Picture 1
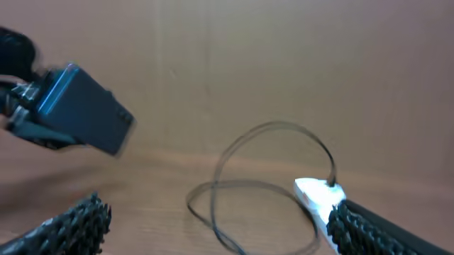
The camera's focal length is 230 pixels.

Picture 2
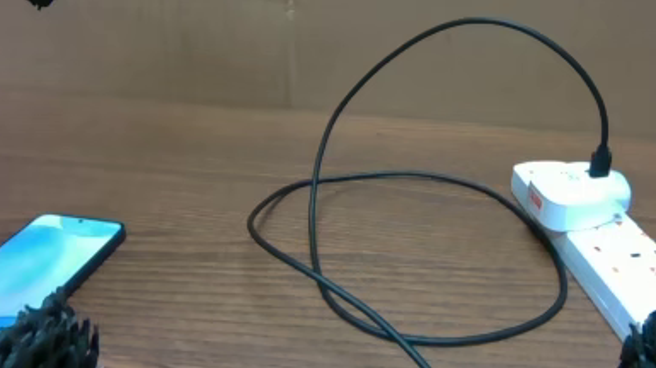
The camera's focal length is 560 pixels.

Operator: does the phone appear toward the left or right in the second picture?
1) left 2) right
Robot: 1
